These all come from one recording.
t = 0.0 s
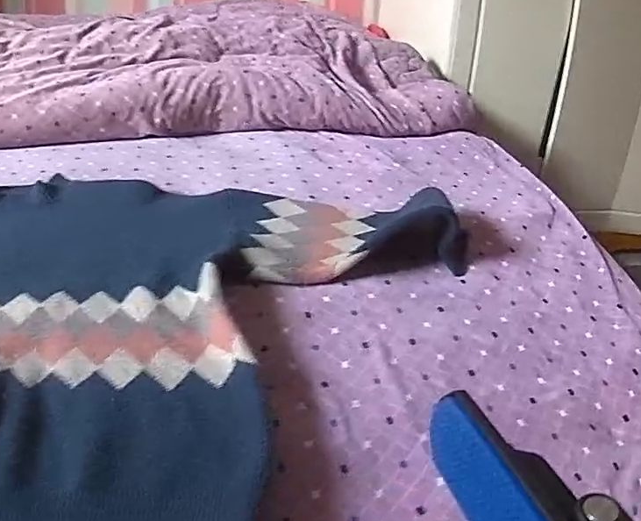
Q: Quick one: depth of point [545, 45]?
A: 1.382 meters
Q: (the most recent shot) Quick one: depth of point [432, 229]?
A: 0.704 meters
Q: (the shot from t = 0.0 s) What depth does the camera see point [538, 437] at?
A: 0.477 meters
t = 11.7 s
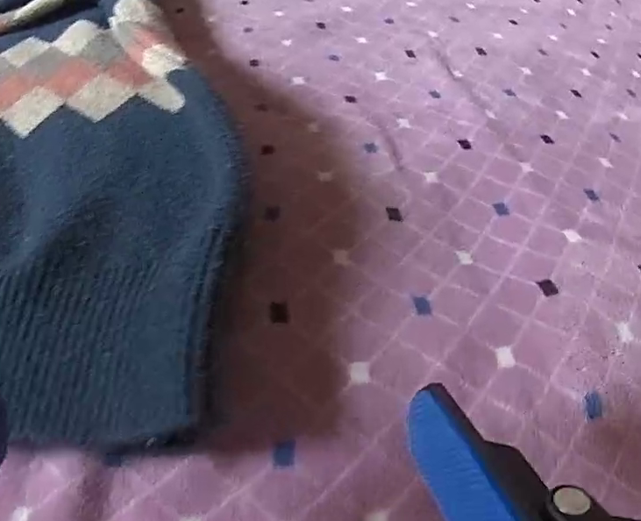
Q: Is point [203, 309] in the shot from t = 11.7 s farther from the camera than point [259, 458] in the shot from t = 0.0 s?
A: no
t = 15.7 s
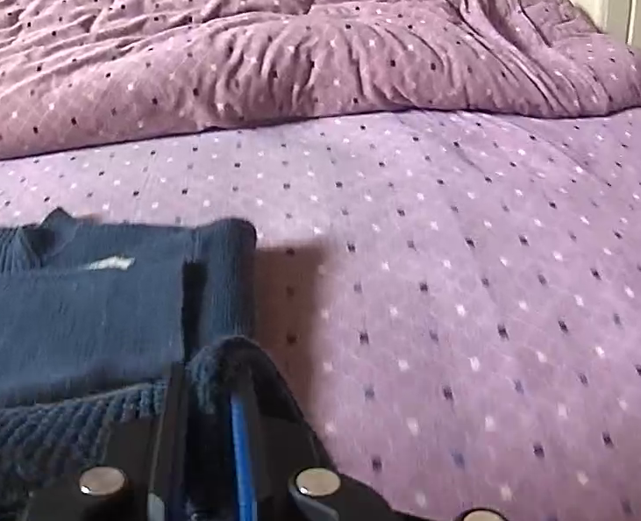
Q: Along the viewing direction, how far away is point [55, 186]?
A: 0.555 meters
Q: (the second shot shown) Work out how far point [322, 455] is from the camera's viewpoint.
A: 0.155 meters
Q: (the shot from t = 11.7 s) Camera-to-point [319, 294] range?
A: 0.197 meters
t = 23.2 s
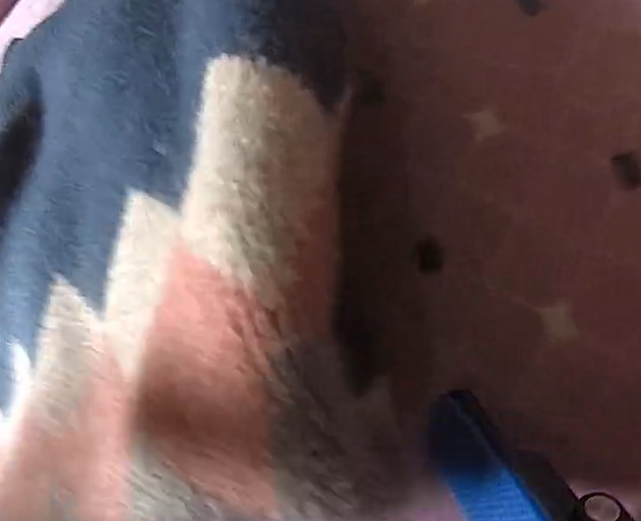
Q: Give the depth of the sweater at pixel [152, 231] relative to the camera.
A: 0.120 meters
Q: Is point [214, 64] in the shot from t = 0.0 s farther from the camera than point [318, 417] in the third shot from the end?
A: yes
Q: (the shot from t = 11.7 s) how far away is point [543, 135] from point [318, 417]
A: 0.205 meters
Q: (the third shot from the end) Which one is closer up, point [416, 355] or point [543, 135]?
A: point [416, 355]
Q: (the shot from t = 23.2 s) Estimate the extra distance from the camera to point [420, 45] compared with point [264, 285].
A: 0.064 meters
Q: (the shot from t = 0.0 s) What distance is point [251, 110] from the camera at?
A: 0.990 meters
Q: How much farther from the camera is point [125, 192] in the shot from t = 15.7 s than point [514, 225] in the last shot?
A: 0.425 meters
